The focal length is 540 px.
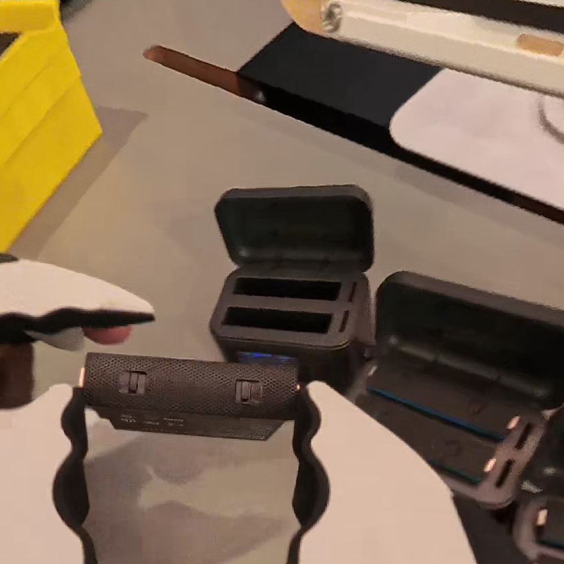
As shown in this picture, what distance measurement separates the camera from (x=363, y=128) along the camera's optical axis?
0.45 meters

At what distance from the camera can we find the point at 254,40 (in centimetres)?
54.4

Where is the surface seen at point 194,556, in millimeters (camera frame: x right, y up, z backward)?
(-44, -141, -249)

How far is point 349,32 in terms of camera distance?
0.31 meters

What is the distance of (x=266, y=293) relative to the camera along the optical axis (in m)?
0.31

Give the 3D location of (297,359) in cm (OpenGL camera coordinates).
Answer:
(0.5, -4.2, -27.5)

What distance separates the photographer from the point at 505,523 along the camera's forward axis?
0.21 metres

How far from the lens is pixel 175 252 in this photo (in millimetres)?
397

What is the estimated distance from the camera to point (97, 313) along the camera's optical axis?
19.7 cm

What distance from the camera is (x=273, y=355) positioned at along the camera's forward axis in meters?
0.28

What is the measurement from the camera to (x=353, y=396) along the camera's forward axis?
0.24m
